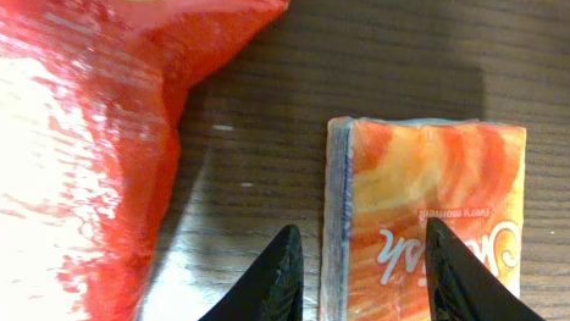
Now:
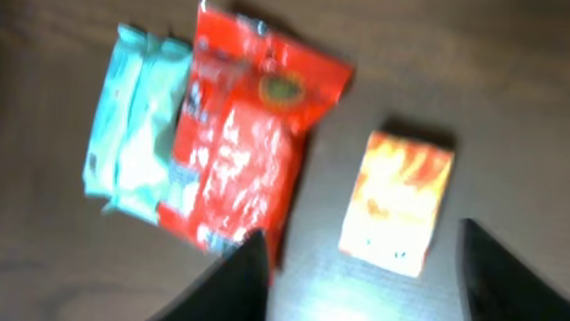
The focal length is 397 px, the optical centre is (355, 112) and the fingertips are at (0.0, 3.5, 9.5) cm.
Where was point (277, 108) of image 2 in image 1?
[114, 0]
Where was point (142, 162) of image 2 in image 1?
out of view
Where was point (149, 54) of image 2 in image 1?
out of view
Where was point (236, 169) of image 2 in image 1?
out of view
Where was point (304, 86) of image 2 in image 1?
out of view
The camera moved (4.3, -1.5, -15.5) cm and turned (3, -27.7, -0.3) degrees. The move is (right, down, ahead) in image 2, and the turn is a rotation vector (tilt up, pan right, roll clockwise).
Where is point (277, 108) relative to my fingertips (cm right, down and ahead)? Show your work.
Match in image 1: (114, 0)
Lens distortion: small
With the camera's turn undone = (114, 0) rotated by (-3, 27.7, 0.3) degrees = (332, 36)
Disparity in y = 36 - 108 = -72 px
Pixels from centre = 36 - 112 = -76 px
Depth = (focal length · move down - pixels from centre · move ahead) / disparity = (397 · (-1.5) - (-76) · (-15.5)) / (-72) = (-595.5 - 1178) / (-72) = -1773.5 / (-72) = 24.6 cm
Right of the camera = (x - centre x) · depth / focal length = (277 - 355) · 24.6 / 397 = -4.8 cm
Down from the camera = (y - centre y) · depth / focal length = (108 - 112) · 24.6 / 397 = -0.2 cm
From the fingertips = (right, down, depth) - fingertips = (-4.8, -0.2, 24.6) - (0.0, 3.5, 9.5) = (-4.8, -3.7, 15.1) cm
Between the fingers? no
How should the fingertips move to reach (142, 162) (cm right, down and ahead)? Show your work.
Match in image 1: out of view, so can't triangulate
Estimated depth ≈ 27.4 cm
Right of the camera = (x - centre x) · depth / focal length = (142 - 355) · 27.4 / 397 = -14.7 cm
Down from the camera = (y - centre y) · depth / focal length = (162 - 112) · 27.4 / 397 = 3.5 cm
From the fingertips = (right, down, depth) - fingertips = (-14.7, 3.5, 27.4) - (0.0, 3.5, 9.5) = (-14.7, 0.0, 17.9) cm
Between the fingers? no
